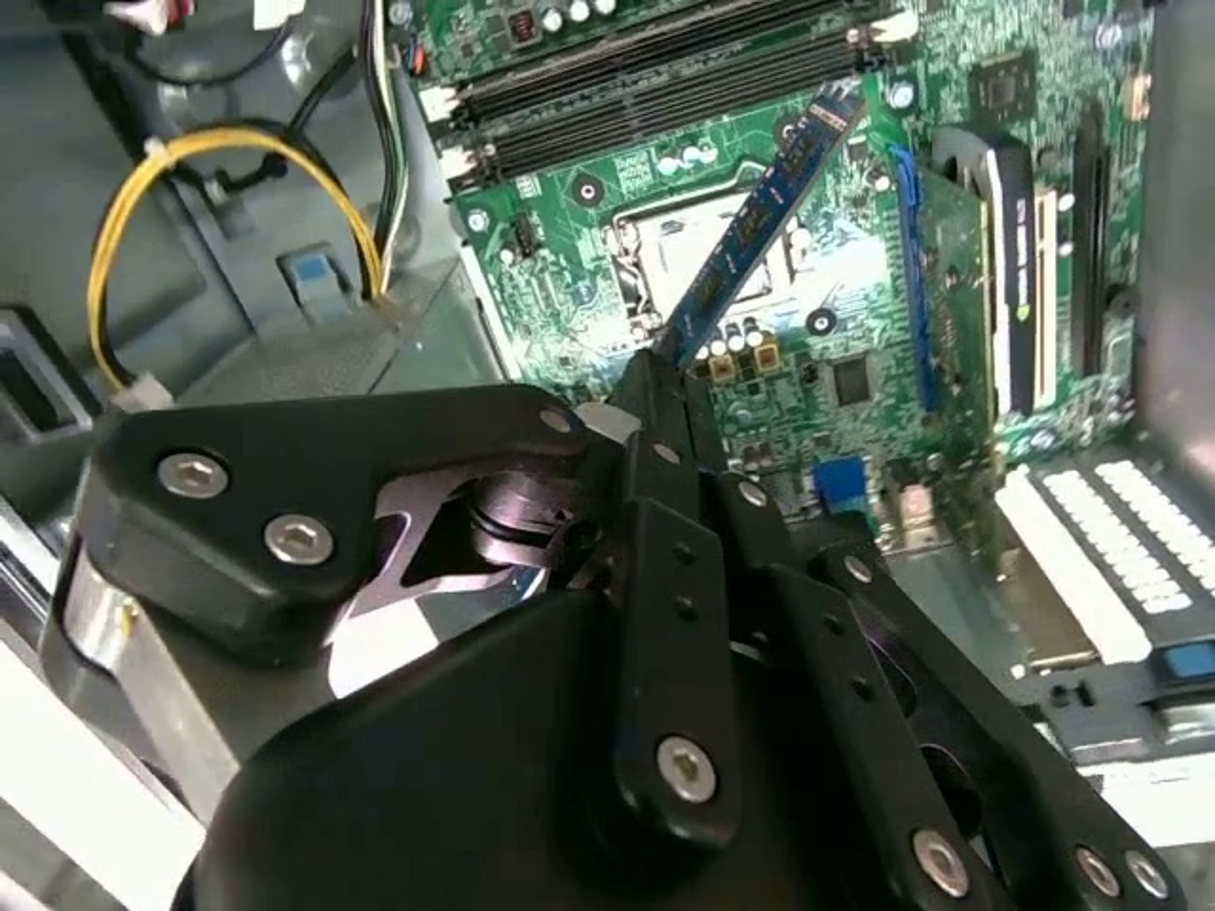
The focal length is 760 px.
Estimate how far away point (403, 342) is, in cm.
23.2
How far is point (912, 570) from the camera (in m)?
0.303
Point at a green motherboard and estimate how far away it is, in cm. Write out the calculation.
Position in the image: (589, 241)
Edges: (486, 282), (1132, 282)
Apparent span = 1132 − 486 = 646 px
Actual span ≈ 25.1 cm
Depth = focal length × actual span / apparent span = 760 × 25.1 / 646 = 29.5 cm
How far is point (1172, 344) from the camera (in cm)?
28.0
